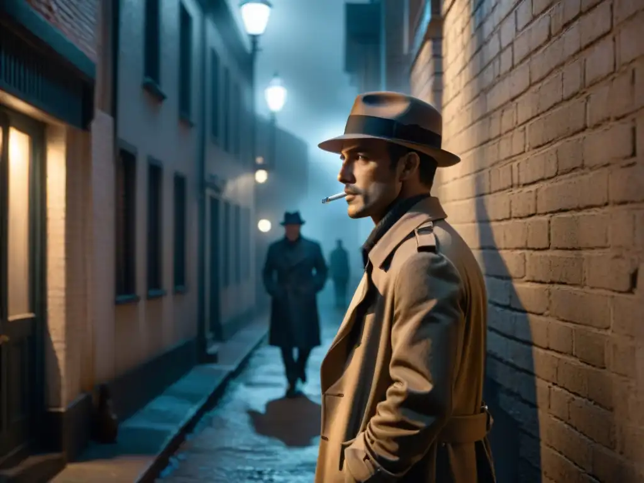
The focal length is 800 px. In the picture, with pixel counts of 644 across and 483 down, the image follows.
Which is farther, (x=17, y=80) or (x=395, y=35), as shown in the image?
(x=395, y=35)

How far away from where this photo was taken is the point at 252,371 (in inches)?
470

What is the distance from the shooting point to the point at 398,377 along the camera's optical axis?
89.3 inches

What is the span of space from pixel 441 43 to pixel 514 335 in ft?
8.43

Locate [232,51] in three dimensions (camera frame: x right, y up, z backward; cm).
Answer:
(-203, 429, -1812)

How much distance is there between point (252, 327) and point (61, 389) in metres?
12.0

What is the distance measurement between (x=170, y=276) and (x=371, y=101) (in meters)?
8.45

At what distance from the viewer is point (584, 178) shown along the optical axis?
280 cm

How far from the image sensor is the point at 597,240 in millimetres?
2684

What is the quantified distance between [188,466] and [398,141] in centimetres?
480

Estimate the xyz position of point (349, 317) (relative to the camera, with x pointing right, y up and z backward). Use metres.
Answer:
(0.09, -0.24, -2.56)

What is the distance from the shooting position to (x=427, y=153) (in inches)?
103

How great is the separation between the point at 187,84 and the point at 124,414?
6.10 metres

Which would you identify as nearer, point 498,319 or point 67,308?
point 498,319

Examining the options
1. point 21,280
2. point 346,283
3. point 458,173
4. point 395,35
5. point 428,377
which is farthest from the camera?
point 346,283

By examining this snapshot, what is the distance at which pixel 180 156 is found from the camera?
11570 millimetres

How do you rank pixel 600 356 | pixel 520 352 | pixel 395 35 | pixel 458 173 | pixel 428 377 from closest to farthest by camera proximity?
1. pixel 428 377
2. pixel 600 356
3. pixel 520 352
4. pixel 458 173
5. pixel 395 35

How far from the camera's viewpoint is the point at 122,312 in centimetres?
817

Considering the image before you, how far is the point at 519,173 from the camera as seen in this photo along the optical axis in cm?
358

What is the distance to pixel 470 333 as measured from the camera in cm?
246

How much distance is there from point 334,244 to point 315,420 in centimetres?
4901

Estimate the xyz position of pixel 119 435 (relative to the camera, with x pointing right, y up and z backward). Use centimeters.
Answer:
(-181, -173, -715)

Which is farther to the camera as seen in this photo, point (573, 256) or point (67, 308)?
point (67, 308)
